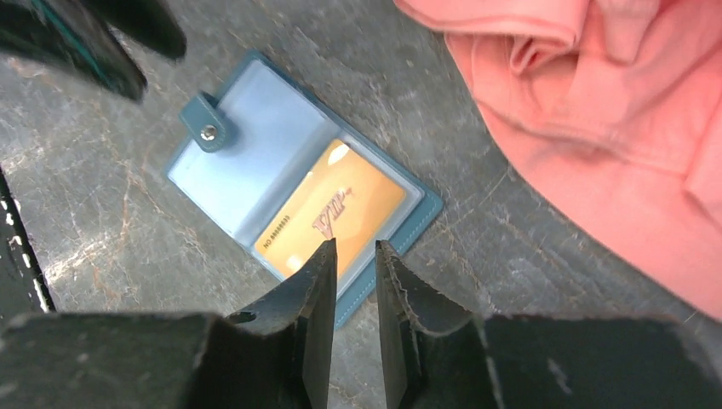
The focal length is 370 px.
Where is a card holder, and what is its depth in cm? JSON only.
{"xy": [289, 179], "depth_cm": 22.5}
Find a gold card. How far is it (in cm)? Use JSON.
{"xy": [346, 198], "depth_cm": 21.9}
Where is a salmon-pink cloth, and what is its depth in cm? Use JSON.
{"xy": [593, 72], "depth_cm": 17.5}
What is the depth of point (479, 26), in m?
0.188
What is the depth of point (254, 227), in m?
0.229
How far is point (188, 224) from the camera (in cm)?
24.8
